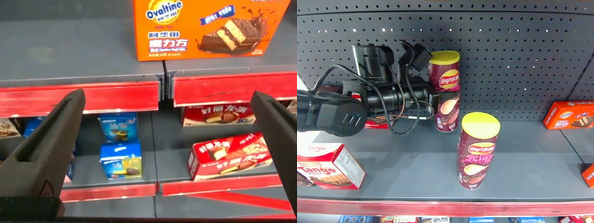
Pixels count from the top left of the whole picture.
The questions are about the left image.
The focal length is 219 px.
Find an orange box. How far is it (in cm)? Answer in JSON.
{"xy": [214, 10], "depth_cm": 25.2}
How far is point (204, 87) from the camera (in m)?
0.305
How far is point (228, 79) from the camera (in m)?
0.295
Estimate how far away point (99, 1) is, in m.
0.406
